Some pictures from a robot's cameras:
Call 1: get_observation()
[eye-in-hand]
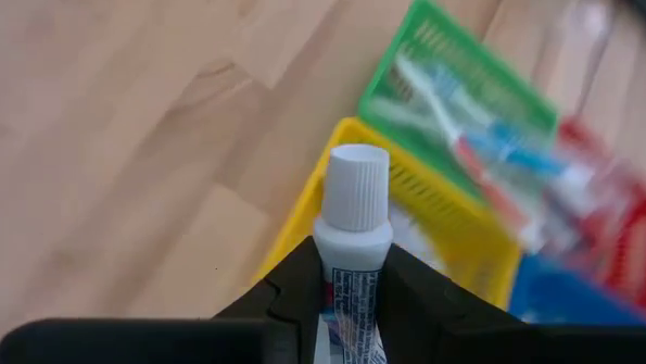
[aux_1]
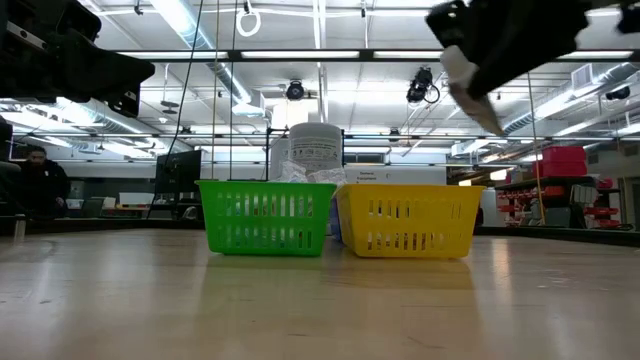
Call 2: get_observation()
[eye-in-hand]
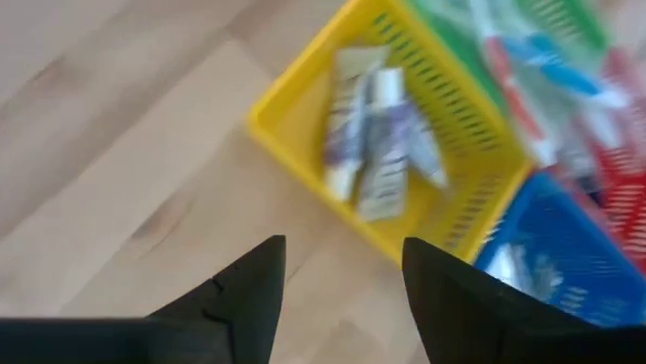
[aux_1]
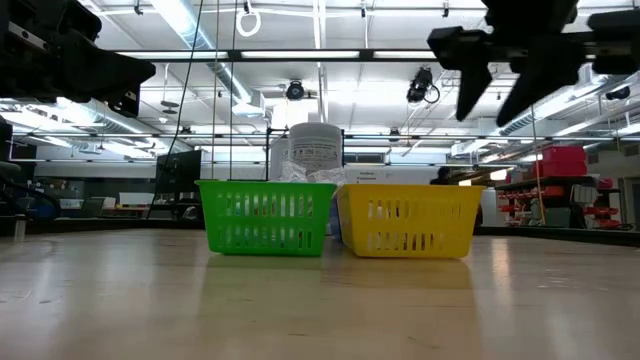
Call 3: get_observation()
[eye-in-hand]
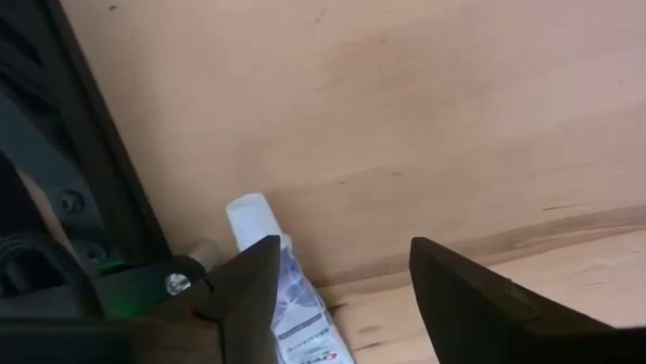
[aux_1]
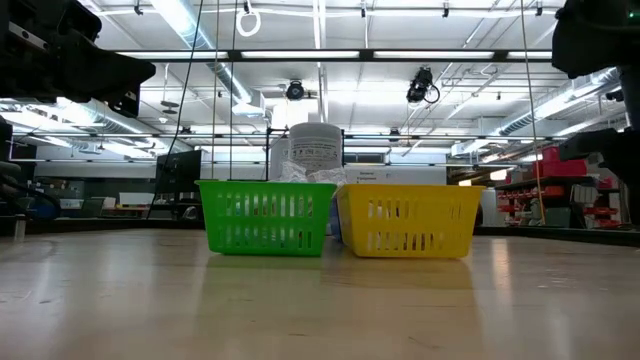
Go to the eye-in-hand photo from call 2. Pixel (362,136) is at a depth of 22.6cm.
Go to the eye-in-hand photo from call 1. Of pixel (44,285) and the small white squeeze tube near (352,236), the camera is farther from pixel (44,285).
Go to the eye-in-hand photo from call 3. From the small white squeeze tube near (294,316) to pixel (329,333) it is 1.9cm.
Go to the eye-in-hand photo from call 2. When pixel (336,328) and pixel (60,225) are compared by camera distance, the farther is pixel (336,328).
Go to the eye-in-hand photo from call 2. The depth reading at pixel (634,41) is 35.9cm.
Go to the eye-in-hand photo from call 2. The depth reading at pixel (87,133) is 19.3cm.
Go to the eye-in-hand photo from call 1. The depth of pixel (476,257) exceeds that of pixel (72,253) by 6.8cm.
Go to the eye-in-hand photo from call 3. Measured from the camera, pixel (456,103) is 12.8cm away.
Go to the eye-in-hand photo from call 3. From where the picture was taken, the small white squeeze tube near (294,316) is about 14.2cm away.
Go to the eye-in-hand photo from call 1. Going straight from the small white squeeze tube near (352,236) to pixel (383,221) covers 1.0cm.
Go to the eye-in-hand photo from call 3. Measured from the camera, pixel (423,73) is 12.6cm away.
